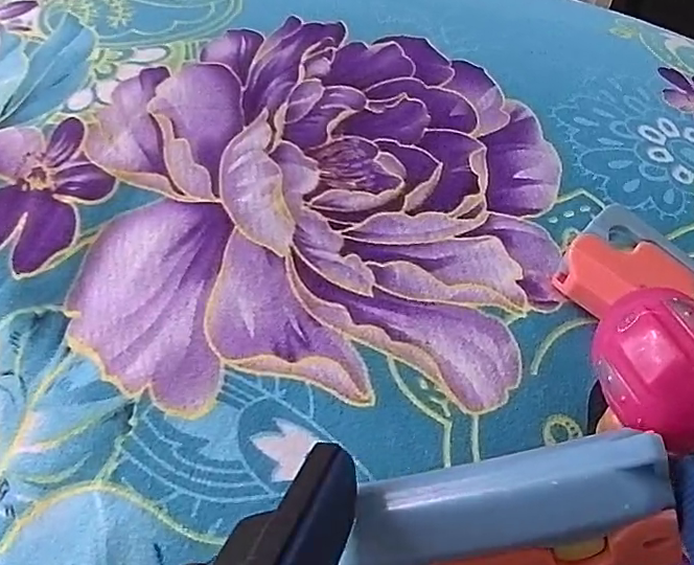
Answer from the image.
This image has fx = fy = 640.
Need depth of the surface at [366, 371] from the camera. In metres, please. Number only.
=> 0.186
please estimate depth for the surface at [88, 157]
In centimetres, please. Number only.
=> 23.3
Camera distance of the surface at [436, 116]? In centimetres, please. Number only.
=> 26.5
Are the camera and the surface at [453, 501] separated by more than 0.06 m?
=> yes
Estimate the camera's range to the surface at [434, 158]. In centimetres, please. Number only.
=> 24.9
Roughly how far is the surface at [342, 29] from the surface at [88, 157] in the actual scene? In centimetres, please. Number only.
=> 14.3
